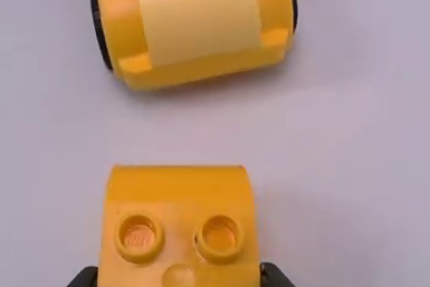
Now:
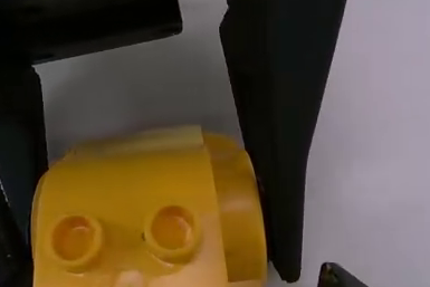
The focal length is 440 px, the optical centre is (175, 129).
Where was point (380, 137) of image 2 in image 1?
out of view
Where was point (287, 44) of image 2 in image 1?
out of view
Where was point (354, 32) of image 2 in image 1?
out of view
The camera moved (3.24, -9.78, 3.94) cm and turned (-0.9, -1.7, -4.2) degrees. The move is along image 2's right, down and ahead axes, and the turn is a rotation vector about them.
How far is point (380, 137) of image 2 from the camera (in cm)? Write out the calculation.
Same point in image 1: out of view, so can't triangulate
Estimated depth ~ 14.1 cm
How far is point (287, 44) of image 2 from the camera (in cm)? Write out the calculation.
Same point in image 1: out of view, so can't triangulate
Estimated depth ~ 8.2 cm
